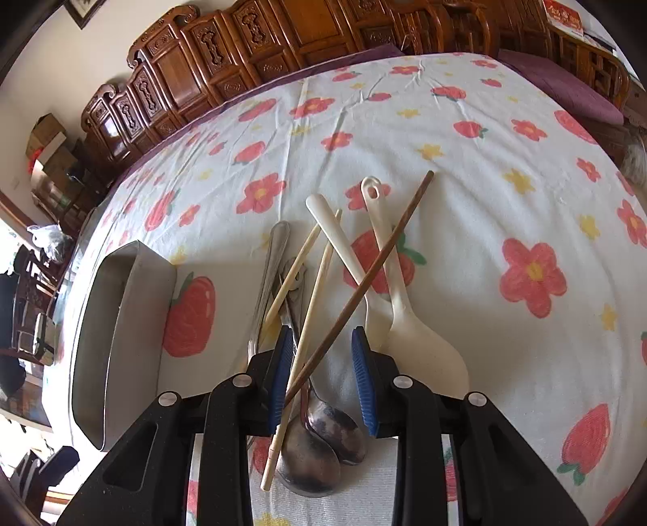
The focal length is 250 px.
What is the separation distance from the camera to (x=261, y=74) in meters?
0.843

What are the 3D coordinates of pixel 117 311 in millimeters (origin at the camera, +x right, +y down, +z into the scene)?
(-263, 49, 238)

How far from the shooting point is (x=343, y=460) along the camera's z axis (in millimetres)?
106

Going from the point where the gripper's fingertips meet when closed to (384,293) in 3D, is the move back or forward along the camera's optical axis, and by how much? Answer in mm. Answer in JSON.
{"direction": "forward", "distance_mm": 19}

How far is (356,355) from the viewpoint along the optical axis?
0.103m

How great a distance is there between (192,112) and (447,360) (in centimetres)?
144.5

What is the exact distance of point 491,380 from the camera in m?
0.104

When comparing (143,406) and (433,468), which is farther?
(143,406)

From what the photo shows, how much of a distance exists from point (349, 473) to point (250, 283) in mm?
151

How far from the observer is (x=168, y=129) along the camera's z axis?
104.3 centimetres

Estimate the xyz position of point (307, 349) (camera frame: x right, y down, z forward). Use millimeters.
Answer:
(-9, 47, 149)

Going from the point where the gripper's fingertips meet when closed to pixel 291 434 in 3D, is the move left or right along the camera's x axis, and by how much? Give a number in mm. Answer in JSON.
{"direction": "left", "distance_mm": 18}

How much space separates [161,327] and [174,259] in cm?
8.3

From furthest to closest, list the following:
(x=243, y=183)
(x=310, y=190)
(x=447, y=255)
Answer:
(x=243, y=183) → (x=310, y=190) → (x=447, y=255)

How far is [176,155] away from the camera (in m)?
0.430

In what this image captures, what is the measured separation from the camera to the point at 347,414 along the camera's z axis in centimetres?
11.4

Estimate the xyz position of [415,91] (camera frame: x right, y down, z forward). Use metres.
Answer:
(0.124, -0.242, 0.251)

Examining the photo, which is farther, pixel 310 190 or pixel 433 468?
pixel 310 190

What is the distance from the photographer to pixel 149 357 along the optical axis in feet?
0.575

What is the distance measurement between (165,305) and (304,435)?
18.0 centimetres

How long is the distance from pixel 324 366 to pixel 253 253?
0.363 ft

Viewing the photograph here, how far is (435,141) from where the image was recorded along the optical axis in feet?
0.640

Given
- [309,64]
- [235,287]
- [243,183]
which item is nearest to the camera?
[235,287]

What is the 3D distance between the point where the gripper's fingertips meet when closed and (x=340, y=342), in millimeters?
19

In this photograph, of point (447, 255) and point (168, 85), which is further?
point (168, 85)

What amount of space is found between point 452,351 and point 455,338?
0.038 feet

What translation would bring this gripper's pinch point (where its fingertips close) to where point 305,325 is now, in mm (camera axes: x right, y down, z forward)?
(-12, -4, 25)
